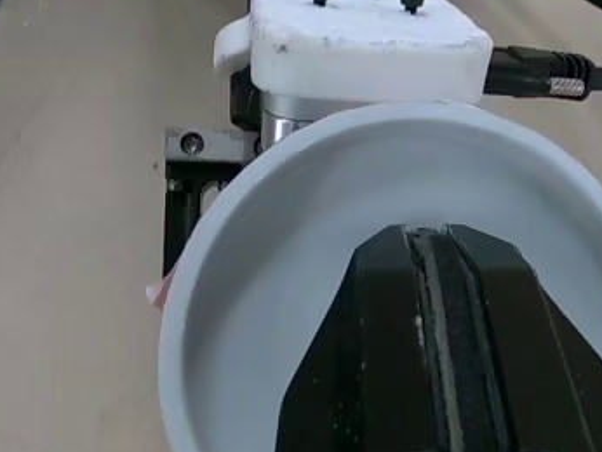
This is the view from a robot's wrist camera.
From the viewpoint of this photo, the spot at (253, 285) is 0.10 m away.
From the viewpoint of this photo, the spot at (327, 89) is 0.11 m away.
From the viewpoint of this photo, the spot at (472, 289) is 0.07 m away.
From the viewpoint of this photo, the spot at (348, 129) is 0.10 m away.
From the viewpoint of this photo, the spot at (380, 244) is 0.08 m away.
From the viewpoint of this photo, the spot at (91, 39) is 0.24 m away.
